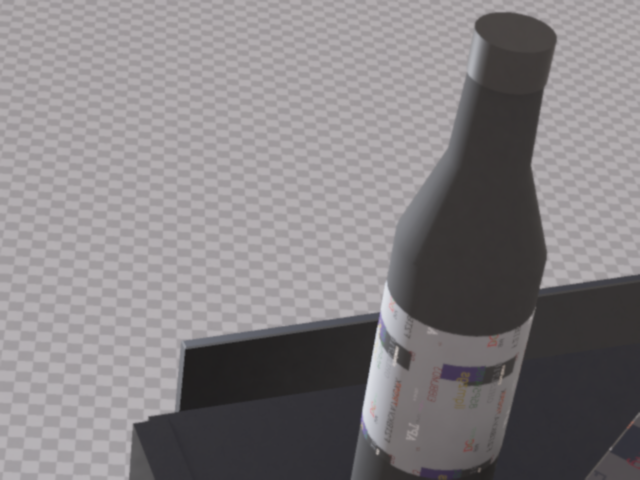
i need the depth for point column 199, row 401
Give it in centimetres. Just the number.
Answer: 104
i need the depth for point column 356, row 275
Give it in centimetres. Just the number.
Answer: 303
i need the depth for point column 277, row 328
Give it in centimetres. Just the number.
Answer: 104
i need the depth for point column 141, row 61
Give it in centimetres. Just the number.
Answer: 357
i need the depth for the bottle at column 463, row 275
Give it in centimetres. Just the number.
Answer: 62
